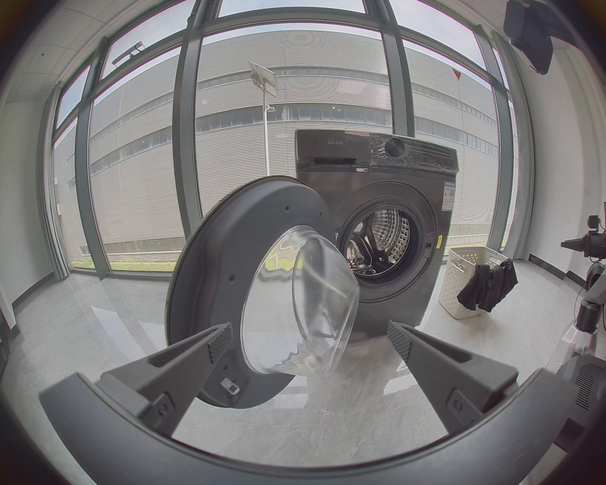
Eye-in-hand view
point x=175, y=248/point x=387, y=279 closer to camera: Point x=387, y=279
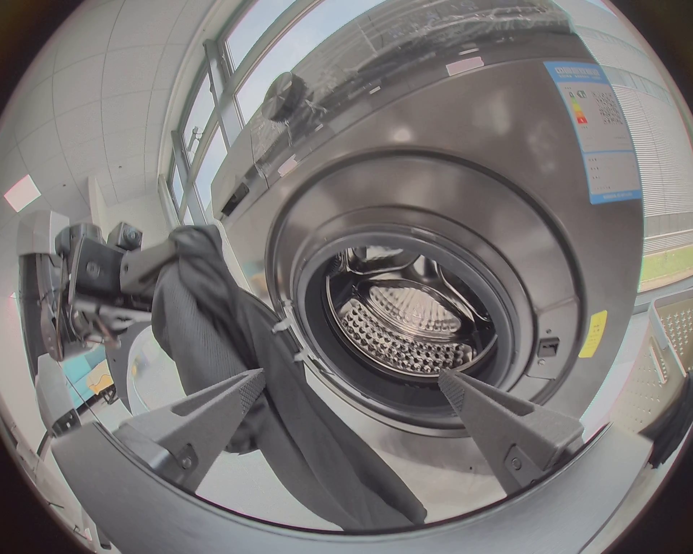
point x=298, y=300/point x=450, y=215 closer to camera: Point x=450, y=215
